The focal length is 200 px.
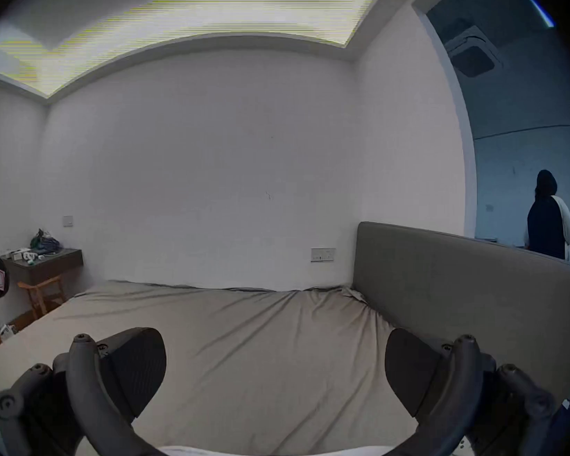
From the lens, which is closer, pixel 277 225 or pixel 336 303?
pixel 336 303

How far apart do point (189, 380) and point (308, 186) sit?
4.062 ft

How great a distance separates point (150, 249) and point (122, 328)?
2.156 ft

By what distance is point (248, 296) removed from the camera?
119.7 centimetres

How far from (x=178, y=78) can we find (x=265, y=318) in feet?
5.770

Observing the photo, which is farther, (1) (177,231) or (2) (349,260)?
(2) (349,260)

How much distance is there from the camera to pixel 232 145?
1200 mm

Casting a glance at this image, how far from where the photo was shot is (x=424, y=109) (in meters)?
0.693

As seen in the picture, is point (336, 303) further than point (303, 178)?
No

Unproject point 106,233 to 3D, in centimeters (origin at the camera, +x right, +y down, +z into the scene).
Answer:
(-136.8, 2.5, 110.3)

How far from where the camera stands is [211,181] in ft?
3.955

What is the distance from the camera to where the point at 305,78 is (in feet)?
3.982

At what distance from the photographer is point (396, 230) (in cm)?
91.5

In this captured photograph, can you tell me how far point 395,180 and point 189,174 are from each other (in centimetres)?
127.0

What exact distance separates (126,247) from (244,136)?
1174mm

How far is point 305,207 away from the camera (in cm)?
131.5

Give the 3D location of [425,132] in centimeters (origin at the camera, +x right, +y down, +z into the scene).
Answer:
(67.7, -46.2, 72.8)

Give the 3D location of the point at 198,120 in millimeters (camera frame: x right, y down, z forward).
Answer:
(-578, -748, 1142)

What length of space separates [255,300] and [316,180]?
87.3 cm

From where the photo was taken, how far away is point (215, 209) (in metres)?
1.228

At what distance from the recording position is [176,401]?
370 mm
